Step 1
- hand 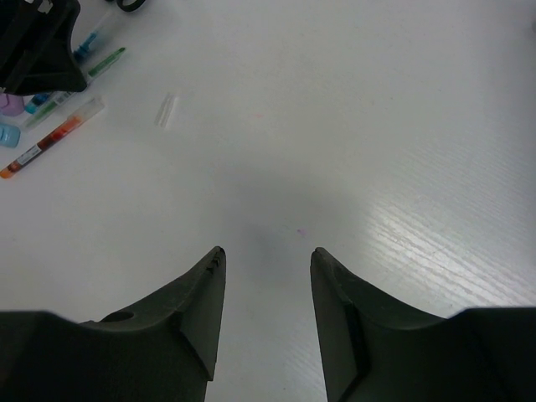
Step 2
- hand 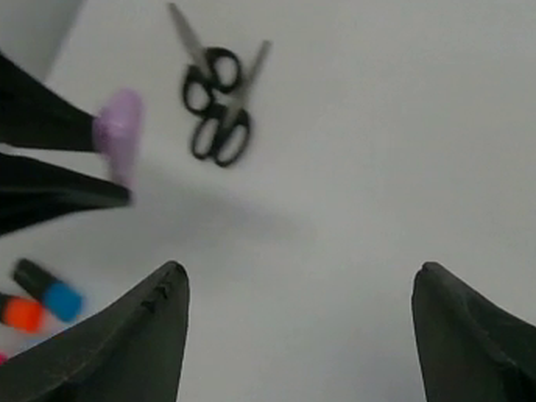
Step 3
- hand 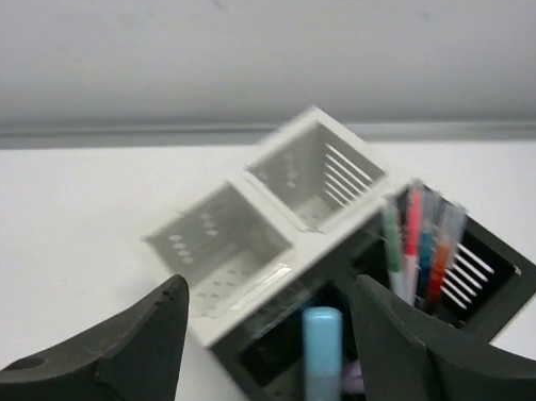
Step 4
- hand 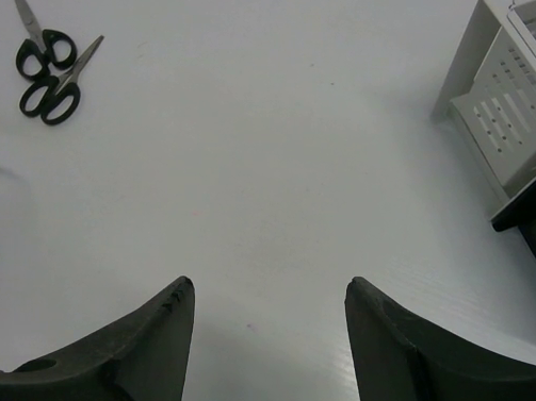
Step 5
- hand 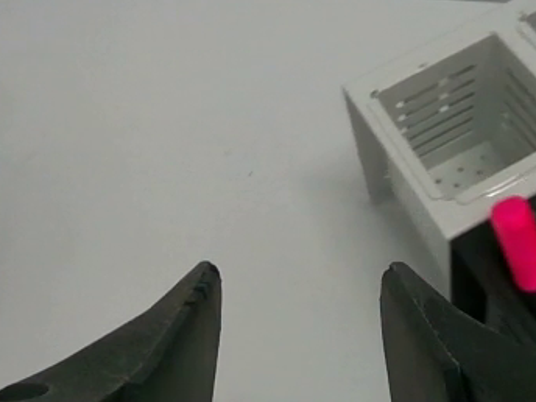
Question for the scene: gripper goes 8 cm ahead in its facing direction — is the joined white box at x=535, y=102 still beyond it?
Yep.
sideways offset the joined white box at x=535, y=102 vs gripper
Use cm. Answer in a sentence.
For the fingers to line up with the joined white box at x=535, y=102, the hand should shift 12.3 cm to the right.
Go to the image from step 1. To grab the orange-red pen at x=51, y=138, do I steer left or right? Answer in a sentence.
To center on the orange-red pen at x=51, y=138, the arm must translate left.
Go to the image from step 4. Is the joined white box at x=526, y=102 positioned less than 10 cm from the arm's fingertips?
Nope.
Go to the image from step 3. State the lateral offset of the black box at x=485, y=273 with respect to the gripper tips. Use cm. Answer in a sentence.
The off-center distance of the black box at x=485, y=273 from the gripper centerline is 14.7 cm to the right.
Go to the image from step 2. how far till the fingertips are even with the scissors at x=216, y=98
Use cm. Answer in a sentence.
Depth-wise, along the approach, the scissors at x=216, y=98 lies in front of the fingers by 32.7 cm.
